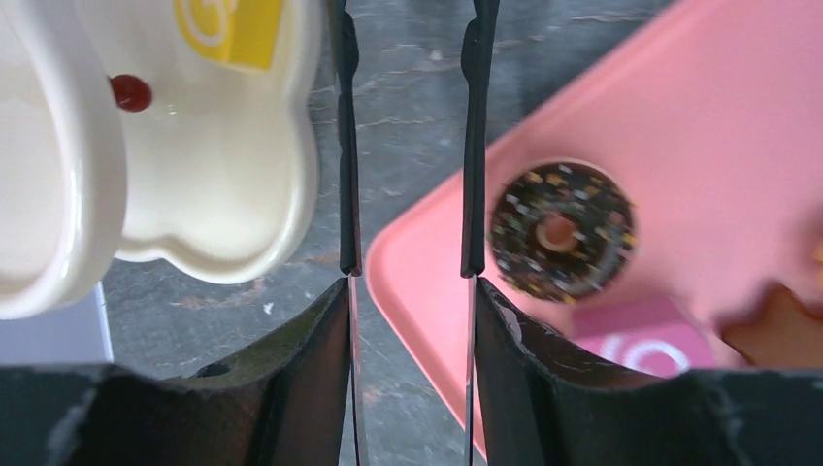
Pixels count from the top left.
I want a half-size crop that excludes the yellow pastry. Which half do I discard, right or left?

left

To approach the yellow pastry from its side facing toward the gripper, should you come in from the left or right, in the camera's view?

right

